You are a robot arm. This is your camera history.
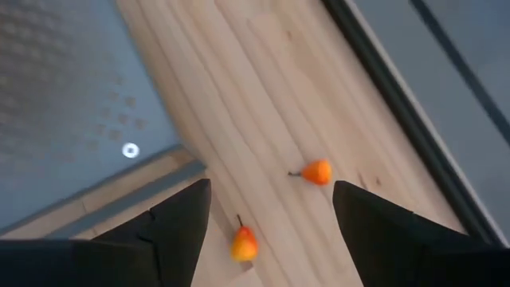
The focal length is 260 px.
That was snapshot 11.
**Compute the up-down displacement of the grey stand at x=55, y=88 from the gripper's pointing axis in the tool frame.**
3.2 cm up in the wrist view.

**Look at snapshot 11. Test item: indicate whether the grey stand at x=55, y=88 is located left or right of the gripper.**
Left, as far as I can tell.

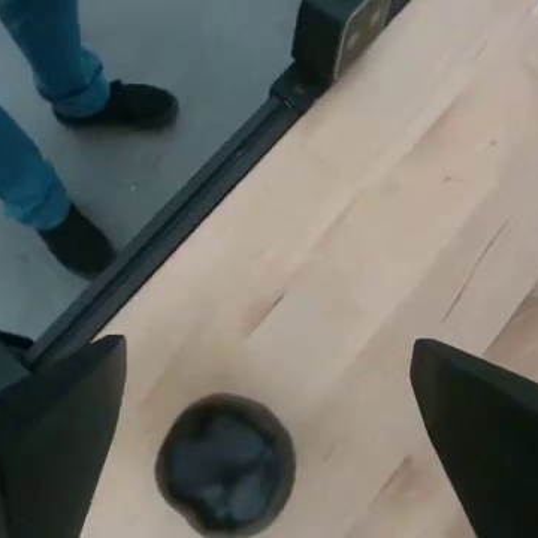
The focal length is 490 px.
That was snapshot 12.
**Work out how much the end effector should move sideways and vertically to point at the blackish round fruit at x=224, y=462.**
1.3 cm to the left and 7.5 cm down to line up with the blackish round fruit at x=224, y=462.

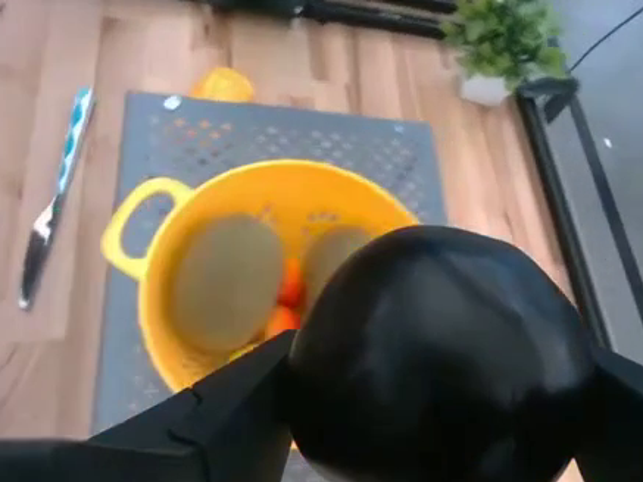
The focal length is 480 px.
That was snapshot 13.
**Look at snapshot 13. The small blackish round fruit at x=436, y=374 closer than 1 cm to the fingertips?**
No.

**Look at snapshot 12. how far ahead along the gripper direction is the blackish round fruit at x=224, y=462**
Roughly 5.0 cm.

